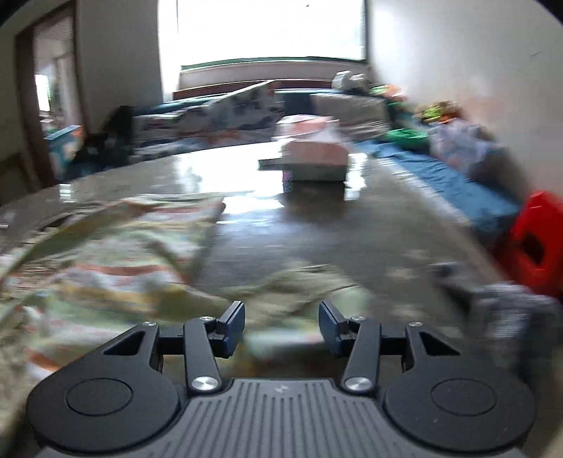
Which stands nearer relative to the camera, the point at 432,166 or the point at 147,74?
the point at 432,166

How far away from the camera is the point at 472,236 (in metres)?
0.860

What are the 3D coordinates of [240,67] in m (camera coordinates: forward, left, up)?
(2.143, 0.399, 1.755)

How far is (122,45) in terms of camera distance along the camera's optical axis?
1.328 metres

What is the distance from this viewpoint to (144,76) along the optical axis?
1552 millimetres

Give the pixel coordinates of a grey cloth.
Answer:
(507, 310)

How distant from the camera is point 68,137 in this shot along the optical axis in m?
2.382

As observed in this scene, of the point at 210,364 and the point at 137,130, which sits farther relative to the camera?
the point at 137,130

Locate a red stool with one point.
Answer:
(535, 243)

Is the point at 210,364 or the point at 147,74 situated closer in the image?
the point at 210,364

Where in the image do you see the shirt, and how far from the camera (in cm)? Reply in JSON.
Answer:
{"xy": [116, 254], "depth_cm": 25.5}

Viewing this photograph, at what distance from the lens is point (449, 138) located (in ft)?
4.064

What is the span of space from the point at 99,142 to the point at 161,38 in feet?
3.358

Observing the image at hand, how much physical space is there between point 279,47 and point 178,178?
260.9 centimetres

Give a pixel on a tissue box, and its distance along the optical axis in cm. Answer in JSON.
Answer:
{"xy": [315, 162], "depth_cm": 37.0}

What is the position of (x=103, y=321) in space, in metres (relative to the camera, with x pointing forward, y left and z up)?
(0.179, 0.152, -0.065)

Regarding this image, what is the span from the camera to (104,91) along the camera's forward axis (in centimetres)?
151.7

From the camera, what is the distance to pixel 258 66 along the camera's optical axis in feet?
7.112

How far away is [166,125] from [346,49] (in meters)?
2.121

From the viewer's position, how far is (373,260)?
0.245 meters

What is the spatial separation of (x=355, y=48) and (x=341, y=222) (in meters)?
3.005
